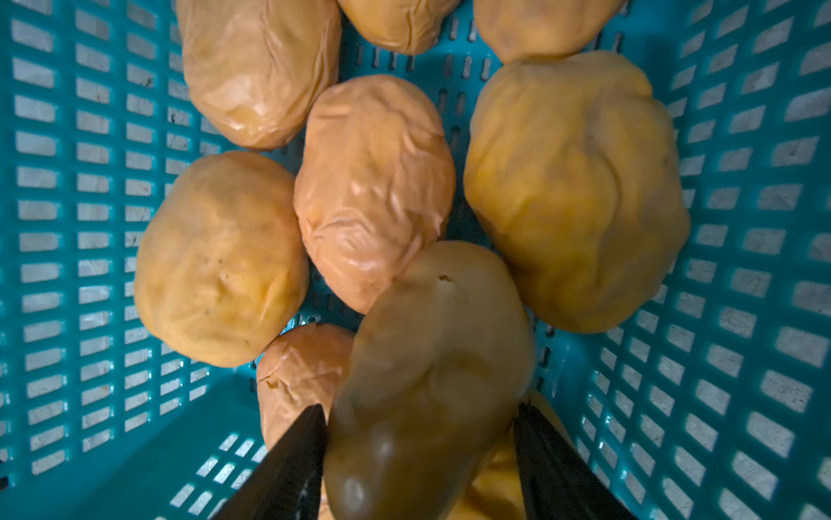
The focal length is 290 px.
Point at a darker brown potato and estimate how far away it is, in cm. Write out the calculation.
Pixel: (432, 360)
Edge pixels: (349, 362), (513, 419)
Size in pixels = √((513 - 349)² + (419 - 362)²) = 174 px
Actual size ≈ 5.1 cm
Distance = focal length · actual size / size in pixels = 290 · 5.1 / 174 = 8.5 cm
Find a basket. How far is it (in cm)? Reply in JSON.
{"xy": [90, 225], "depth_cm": 11.9}
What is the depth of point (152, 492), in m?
0.14
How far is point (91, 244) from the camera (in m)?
0.12
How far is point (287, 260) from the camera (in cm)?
12.5
